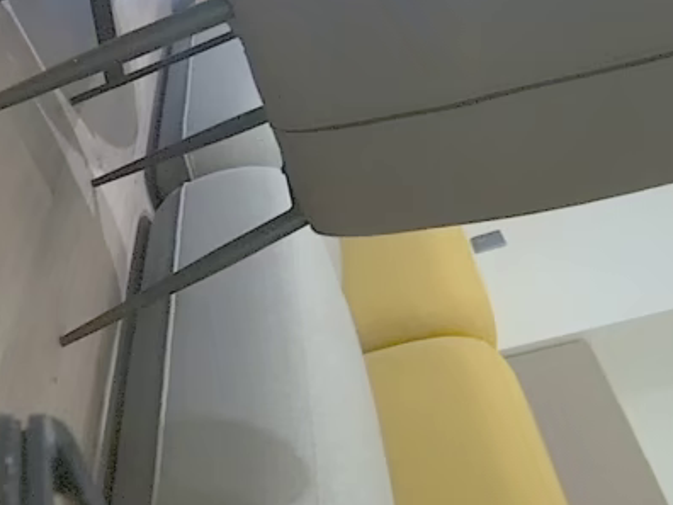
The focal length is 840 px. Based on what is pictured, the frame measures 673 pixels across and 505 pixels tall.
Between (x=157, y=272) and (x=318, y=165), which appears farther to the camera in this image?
(x=157, y=272)

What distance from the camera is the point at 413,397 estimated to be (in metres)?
2.13

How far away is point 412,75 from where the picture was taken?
1027 mm

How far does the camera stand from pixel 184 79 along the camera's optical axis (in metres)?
2.31

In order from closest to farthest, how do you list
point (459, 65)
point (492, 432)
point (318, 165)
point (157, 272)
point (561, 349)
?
point (459, 65) → point (318, 165) → point (157, 272) → point (492, 432) → point (561, 349)

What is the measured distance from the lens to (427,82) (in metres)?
1.03

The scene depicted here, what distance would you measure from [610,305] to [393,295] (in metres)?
0.76

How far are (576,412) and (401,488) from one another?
31.85 inches

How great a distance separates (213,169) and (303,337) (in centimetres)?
71.0

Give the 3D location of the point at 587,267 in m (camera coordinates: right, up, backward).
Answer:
(0.731, -0.056, -2.949)

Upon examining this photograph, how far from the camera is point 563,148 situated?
1.08 m

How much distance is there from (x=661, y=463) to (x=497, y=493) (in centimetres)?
99.8

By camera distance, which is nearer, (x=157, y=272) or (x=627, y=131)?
(x=627, y=131)

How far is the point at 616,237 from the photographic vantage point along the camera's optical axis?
119.80 inches

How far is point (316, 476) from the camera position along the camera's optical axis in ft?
3.74

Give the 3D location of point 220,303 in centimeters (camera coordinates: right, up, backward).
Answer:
(-19.5, -8.4, -146.5)

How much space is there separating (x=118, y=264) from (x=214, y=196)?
0.30m

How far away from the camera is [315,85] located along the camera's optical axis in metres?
1.05

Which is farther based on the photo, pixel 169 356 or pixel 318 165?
pixel 169 356

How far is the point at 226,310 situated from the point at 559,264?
1.76 meters

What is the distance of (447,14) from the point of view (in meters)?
0.99

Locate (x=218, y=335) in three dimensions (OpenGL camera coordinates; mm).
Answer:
(-186, -133, -1381)

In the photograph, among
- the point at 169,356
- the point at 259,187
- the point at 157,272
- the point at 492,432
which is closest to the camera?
the point at 169,356
